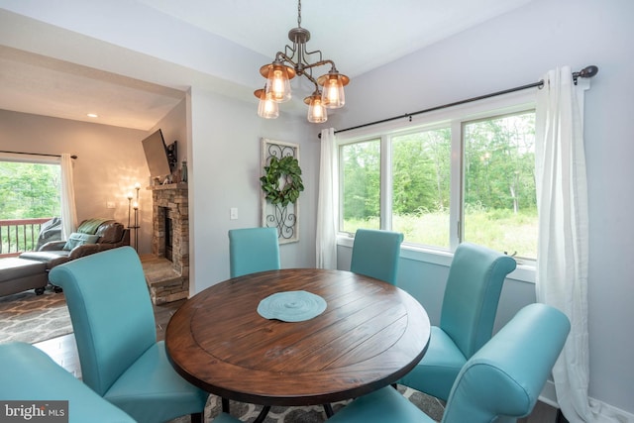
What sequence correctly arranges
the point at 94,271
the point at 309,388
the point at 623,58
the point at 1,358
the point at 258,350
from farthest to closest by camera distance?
1. the point at 623,58
2. the point at 94,271
3. the point at 258,350
4. the point at 309,388
5. the point at 1,358

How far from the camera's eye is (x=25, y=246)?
4484mm

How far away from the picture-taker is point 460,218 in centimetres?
225

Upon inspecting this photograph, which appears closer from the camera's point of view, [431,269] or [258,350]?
[258,350]

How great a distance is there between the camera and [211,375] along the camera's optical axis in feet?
2.75

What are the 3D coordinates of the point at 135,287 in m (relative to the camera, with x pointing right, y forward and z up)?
(-0.95, 1.39, -0.40)

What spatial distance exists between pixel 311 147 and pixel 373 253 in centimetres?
188

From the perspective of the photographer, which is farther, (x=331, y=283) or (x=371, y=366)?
(x=331, y=283)

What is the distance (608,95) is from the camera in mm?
1555

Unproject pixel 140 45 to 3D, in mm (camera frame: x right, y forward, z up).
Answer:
(-1290, 1927, 1215)

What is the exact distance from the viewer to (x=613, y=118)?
1.54 metres

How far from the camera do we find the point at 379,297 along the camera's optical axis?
4.87ft

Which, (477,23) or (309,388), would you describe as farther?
(477,23)

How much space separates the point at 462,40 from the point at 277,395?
268 centimetres

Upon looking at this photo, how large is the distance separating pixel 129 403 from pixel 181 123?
3397mm

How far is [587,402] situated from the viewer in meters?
1.56

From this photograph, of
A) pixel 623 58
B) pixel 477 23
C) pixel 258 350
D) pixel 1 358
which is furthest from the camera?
pixel 477 23

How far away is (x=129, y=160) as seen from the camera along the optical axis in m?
5.25

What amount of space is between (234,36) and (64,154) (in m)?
4.25

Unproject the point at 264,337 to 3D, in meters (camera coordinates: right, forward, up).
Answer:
(-0.21, 1.07, -0.51)

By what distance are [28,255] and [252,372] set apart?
15.6 ft

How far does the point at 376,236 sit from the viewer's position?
2.19 m

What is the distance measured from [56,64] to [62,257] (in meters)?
2.50
